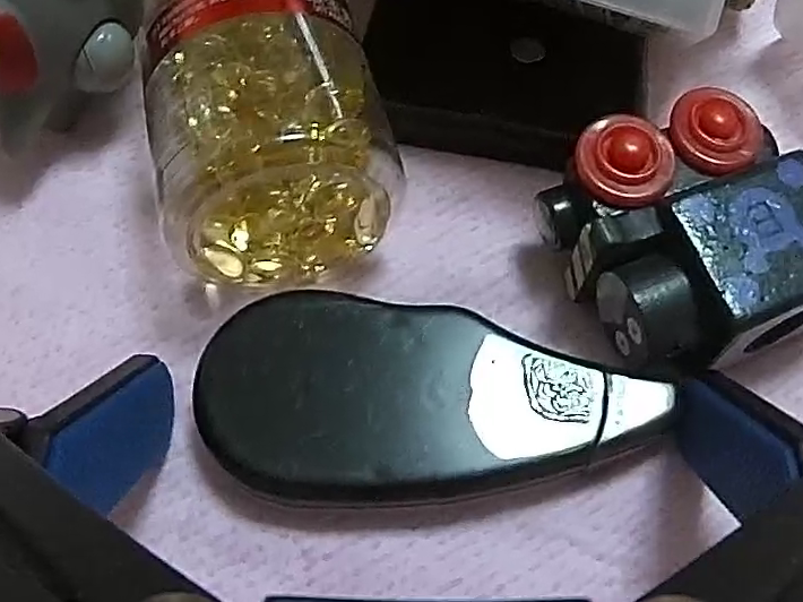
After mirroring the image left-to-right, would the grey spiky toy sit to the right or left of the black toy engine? right
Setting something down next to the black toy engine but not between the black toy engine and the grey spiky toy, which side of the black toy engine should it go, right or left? right
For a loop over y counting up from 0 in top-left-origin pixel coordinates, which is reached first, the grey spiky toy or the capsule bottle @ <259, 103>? the grey spiky toy
